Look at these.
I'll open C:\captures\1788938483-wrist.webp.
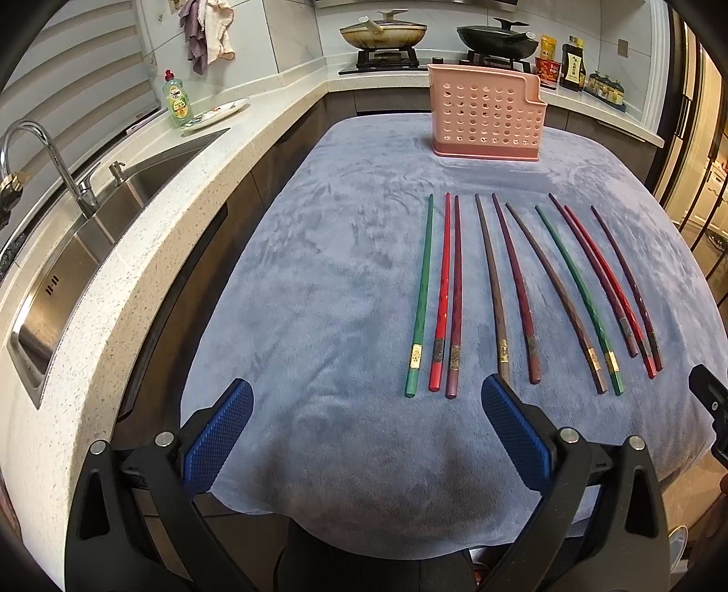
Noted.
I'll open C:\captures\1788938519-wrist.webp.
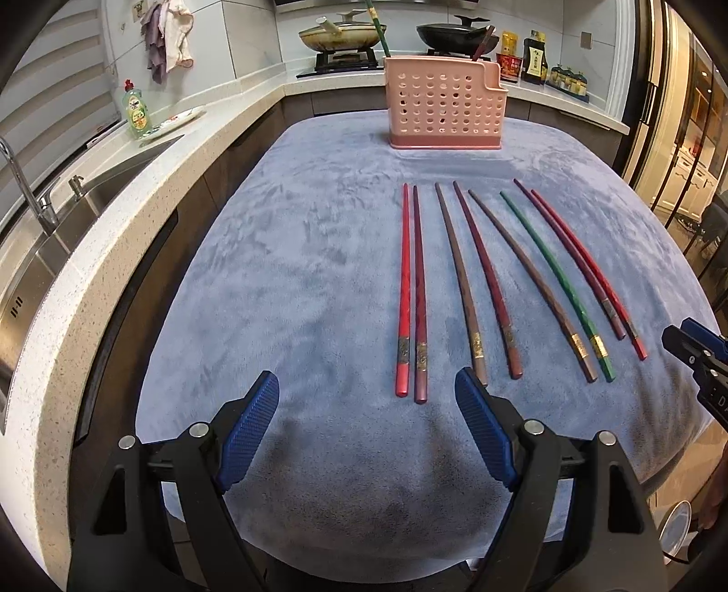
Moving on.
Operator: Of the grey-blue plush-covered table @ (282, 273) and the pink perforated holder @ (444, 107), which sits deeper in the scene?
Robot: That would be the pink perforated holder.
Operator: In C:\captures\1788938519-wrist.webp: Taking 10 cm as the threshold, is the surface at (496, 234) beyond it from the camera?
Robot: Yep.
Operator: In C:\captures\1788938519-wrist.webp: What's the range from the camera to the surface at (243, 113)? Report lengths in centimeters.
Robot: Roughly 43.5 cm.
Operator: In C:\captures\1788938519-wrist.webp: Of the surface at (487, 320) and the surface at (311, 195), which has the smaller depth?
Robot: Pretty sure it's the surface at (487, 320).
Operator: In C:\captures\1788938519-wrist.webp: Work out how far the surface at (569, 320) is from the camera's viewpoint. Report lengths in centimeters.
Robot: About 18.1 cm from the camera.
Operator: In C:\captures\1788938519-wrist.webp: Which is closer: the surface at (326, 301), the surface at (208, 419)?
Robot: The surface at (208, 419) is closer.
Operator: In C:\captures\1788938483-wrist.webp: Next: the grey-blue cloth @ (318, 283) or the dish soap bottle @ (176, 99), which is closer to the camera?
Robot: The grey-blue cloth, it seems.
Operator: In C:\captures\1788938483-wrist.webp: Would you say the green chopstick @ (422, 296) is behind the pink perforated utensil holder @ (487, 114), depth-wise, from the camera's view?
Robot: Nope.
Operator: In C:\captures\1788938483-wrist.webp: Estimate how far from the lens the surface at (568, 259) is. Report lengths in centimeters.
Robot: I'd estimate 23.5 cm.
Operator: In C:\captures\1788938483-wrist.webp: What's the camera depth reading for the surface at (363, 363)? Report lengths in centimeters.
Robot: The depth is 20.6 cm.
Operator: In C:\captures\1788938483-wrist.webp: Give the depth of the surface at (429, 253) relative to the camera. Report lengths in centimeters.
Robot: The depth is 26.4 cm.
